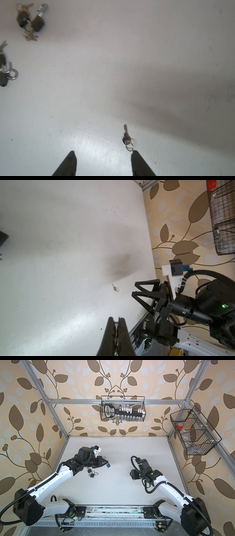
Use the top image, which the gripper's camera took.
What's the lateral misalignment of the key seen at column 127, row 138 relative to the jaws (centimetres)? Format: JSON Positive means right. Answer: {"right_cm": 4.1}
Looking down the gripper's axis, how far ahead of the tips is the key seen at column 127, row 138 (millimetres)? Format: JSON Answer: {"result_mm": 71}
